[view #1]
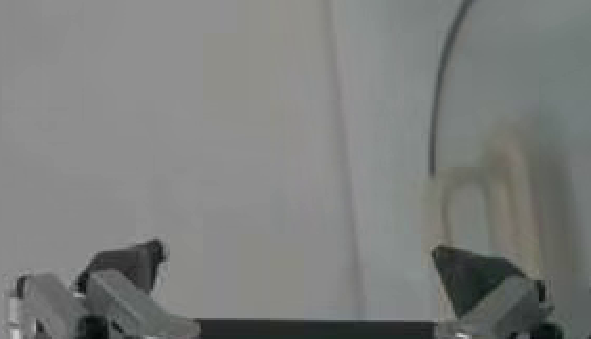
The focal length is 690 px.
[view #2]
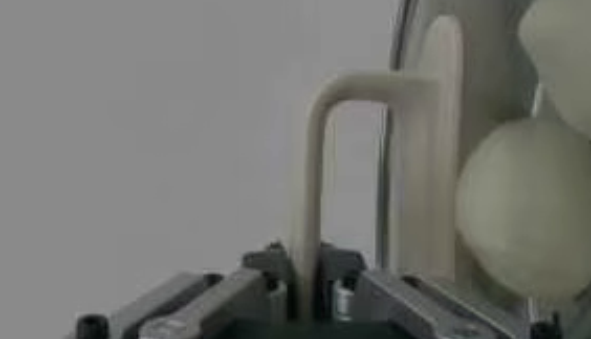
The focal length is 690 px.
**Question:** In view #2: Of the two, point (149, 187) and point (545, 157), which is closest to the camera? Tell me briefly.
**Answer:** It looks like point (545, 157) is nearer.

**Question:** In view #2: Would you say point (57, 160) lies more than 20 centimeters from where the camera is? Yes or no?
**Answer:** Yes.

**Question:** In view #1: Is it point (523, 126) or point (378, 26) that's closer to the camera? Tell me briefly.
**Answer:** Point (523, 126) is nearer.

